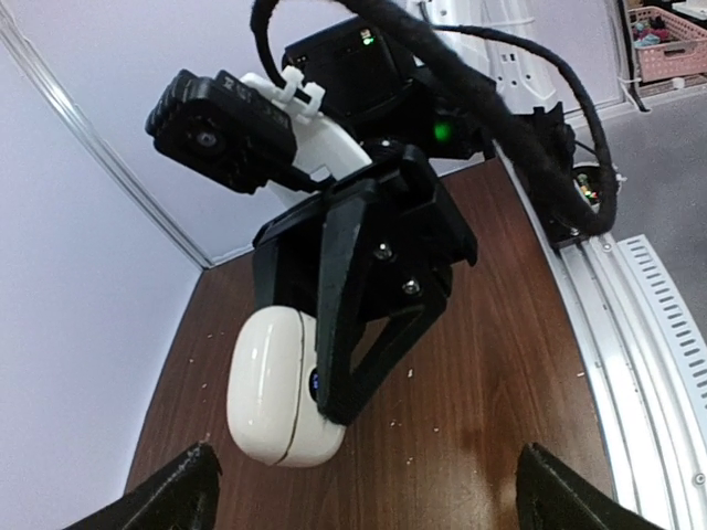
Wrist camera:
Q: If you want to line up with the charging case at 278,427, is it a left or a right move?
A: Left
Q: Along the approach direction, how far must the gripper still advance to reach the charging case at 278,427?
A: 0.4 in
